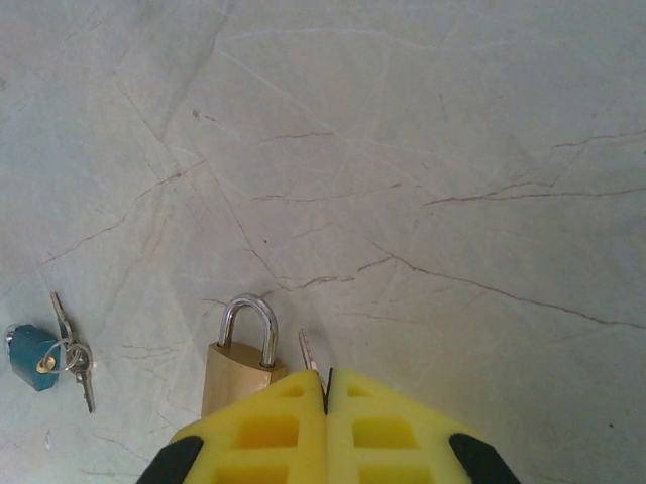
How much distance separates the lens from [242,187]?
0.122m

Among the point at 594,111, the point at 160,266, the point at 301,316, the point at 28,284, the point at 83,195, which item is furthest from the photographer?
the point at 28,284

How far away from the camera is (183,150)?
0.447ft

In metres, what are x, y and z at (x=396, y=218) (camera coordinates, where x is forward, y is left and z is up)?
(0.097, -0.019, 0.006)

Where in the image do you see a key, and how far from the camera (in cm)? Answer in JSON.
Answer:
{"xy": [308, 353], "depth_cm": 11.0}

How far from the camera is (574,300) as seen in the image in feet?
0.255

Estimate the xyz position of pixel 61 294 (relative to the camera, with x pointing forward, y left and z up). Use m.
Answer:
(0.184, 0.121, -0.024)

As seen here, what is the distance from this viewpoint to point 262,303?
0.379ft

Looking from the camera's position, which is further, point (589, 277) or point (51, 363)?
point (51, 363)

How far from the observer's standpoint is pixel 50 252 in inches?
7.41

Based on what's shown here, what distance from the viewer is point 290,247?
11.4 cm

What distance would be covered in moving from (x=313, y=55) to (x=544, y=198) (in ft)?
0.227

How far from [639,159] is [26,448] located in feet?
0.922

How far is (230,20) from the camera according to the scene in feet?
0.404

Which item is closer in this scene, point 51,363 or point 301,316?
point 301,316

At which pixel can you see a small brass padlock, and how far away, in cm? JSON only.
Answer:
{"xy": [239, 364], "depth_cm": 11.2}

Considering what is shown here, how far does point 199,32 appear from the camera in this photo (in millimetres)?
131

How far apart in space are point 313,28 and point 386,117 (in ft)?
0.113
